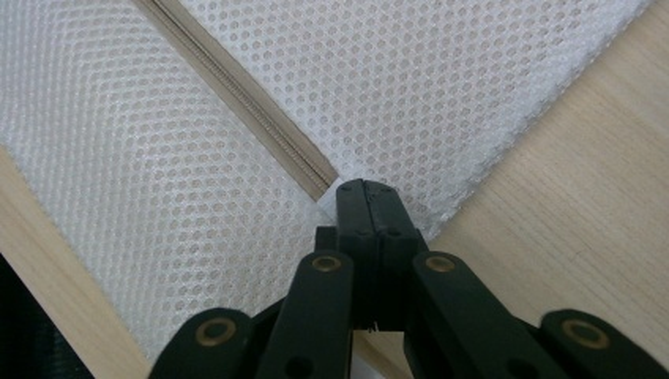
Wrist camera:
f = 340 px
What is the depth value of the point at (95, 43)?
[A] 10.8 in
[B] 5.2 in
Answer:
B
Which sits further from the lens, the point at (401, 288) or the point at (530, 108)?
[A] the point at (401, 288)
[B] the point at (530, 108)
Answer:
B
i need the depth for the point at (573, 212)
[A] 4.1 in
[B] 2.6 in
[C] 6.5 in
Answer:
A
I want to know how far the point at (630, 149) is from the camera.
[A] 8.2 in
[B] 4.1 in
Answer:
B
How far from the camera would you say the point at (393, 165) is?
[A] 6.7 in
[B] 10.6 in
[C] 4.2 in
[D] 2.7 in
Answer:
C
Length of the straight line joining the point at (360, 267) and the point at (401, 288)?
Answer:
0.4 in
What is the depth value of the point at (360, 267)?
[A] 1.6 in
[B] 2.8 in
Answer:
B
